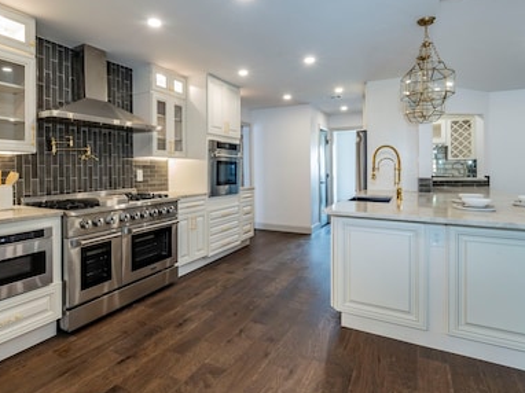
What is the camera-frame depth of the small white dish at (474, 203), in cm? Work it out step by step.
Edge pixels: (461, 200), (491, 200)
True size parallel to the image plane ≈ 23.3 cm
Size in the image = 491 - 461 = 30 px
Focal length ≈ 320 px
Depth = focal length × true size / size in the image = 320 × 23.3 / 30 = 248.5 cm
